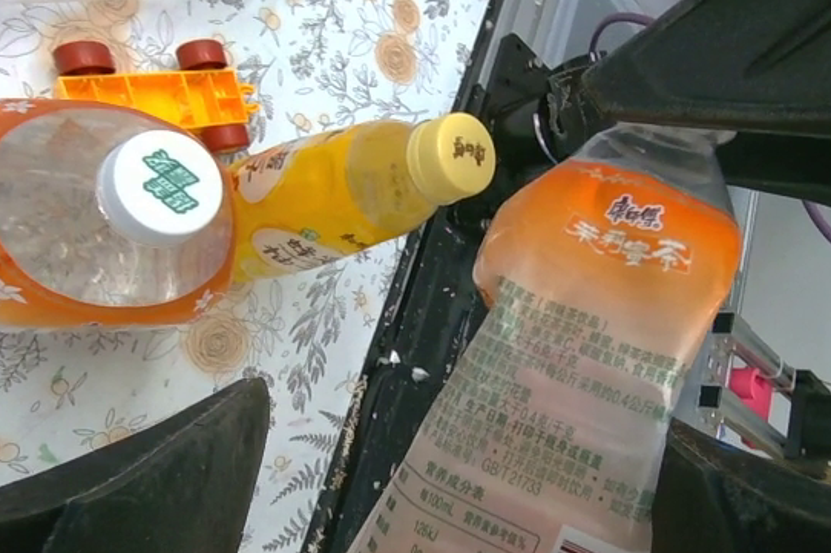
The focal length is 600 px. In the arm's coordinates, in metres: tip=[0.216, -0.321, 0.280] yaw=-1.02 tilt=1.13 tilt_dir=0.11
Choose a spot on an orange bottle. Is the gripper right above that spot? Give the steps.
Orange bottle: pixel (97, 222)
Where the gripper would land: (135, 381)
Gap right in the image: about -0.058 m
Gap up in the image: about 0.050 m
Image right, in the arm's axes = (cos(yaw), sin(yaw)) = (cos(-1.02), sin(-1.02)) = (0.523, -0.852)
Image up, in the arm's axes = (-sin(yaw), cos(yaw)) = (0.852, 0.523)
Move = gap right * image right + gap up * image up = -0.058 * (0.523, -0.852) + 0.050 * (0.852, 0.523) = (0.012, 0.076) m
Target = tip + move = (0.216, -0.321) + (0.012, 0.076) = (0.228, -0.245) m
Length of the move = sqrt(0.012^2 + 0.076^2) = 0.077 m
Lined up (within 0.02 m)? 0.077 >= 0.02, so no
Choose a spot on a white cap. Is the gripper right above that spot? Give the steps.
White cap: pixel (161, 187)
Where the gripper would land: (135, 381)
Gap right in the image: about -0.049 m (as if seen from straight overhead; perspective puts the point's pixel right of the landing spot)
Gap up in the image: about 0.056 m
Image right, in the arm's axes = (cos(yaw), sin(yaw)) = (cos(-1.02), sin(-1.02)) = (0.523, -0.852)
Image up, in the arm's axes = (-sin(yaw), cos(yaw)) = (0.852, 0.523)
Move = gap right * image right + gap up * image up = -0.049 * (0.523, -0.852) + 0.056 * (0.852, 0.523) = (0.022, 0.071) m
Target = tip + move = (0.216, -0.321) + (0.022, 0.071) = (0.238, -0.250) m
Length of the move = sqrt(0.022^2 + 0.071^2) = 0.074 m
Lined up (within 0.02 m)? 0.074 >= 0.02, so no
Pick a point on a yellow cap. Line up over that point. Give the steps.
Yellow cap: pixel (451, 153)
Where the gripper would land: (135, 381)
Gap right in the image: about 0.040 m
Gap up in the image: about 0.082 m
Image right, in the arm's axes = (cos(yaw), sin(yaw)) = (cos(-1.02), sin(-1.02)) = (0.523, -0.852)
Image up, in the arm's axes = (-sin(yaw), cos(yaw)) = (0.852, 0.523)
Move = gap right * image right + gap up * image up = 0.040 * (0.523, -0.852) + 0.082 * (0.852, 0.523) = (0.091, 0.009) m
Target = tip + move = (0.216, -0.321) + (0.091, 0.009) = (0.307, -0.312) m
Length of the move = sqrt(0.091^2 + 0.009^2) = 0.091 m
Lined up before moving (within 0.02 m)? 0.091 >= 0.02, so no
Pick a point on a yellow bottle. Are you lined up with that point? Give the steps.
Yellow bottle: pixel (321, 196)
Where the gripper would land: (135, 381)
Gap right in the image: about 0.026 m
Gap up in the image: about 0.078 m
Image right, in the arm's axes = (cos(yaw), sin(yaw)) = (cos(-1.02), sin(-1.02)) = (0.523, -0.852)
Image up, in the arm's axes = (-sin(yaw), cos(yaw)) = (0.852, 0.523)
Move = gap right * image right + gap up * image up = 0.026 * (0.523, -0.852) + 0.078 * (0.852, 0.523) = (0.080, 0.019) m
Target = tip + move = (0.216, -0.321) + (0.080, 0.019) = (0.296, -0.302) m
Length of the move = sqrt(0.080^2 + 0.019^2) = 0.082 m
Lined up (within 0.02 m)? 0.082 >= 0.02, so no
